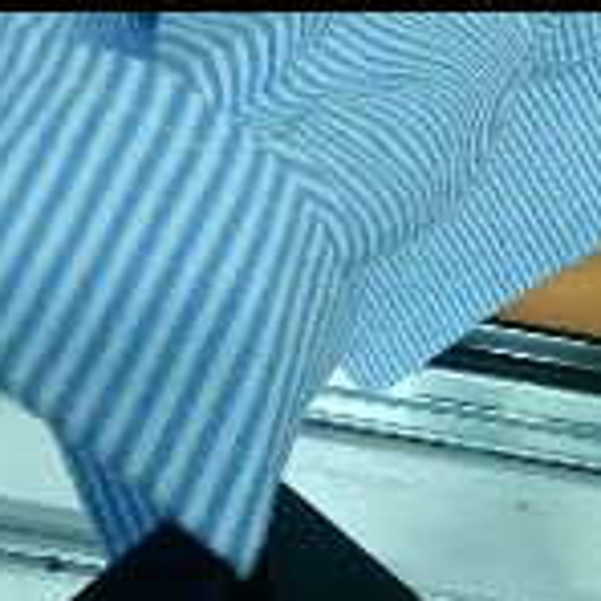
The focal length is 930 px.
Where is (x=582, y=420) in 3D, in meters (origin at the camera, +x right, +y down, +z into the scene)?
(0.132, 0.057, 0.443)

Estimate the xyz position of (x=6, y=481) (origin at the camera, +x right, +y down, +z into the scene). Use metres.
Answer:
(-0.148, 0.090, 0.454)

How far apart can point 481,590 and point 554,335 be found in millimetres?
137

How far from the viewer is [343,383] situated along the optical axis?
0.44m

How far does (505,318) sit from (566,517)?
0.11 meters

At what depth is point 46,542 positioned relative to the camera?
45.9cm

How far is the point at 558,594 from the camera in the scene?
0.47 metres

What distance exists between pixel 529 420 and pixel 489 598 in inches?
3.87

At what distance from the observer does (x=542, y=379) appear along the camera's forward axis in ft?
1.44

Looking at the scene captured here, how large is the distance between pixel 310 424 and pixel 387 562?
3.32 inches

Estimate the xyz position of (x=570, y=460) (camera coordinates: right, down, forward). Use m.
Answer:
(0.129, 0.077, 0.448)

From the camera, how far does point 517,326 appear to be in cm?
43.3

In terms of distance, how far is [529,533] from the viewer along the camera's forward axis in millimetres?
458

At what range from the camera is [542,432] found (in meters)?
0.45

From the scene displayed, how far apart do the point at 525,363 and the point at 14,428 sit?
0.25m

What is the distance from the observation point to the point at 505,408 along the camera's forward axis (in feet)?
1.45

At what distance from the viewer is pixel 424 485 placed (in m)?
0.45

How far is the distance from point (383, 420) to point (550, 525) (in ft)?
0.33
